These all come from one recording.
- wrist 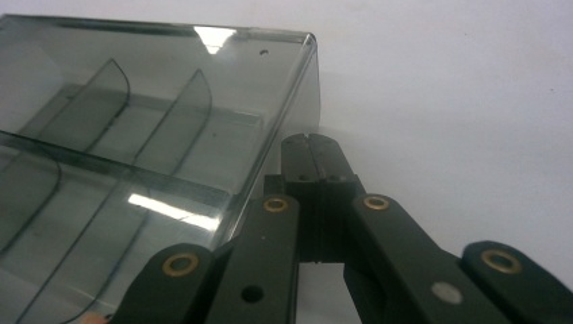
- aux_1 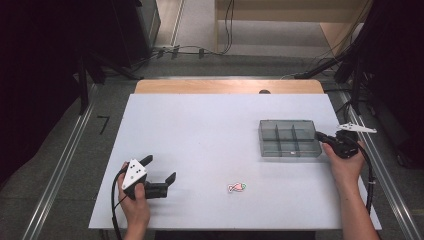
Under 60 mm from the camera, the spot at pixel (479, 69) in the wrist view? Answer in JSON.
{"value": false}

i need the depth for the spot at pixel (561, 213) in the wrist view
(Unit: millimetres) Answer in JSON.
{"value_mm": 109}

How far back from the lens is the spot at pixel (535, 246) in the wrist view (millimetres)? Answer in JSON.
{"value_mm": 104}

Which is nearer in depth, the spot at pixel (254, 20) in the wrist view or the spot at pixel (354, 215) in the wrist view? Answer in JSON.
{"value": "spot at pixel (354, 215) in the wrist view"}

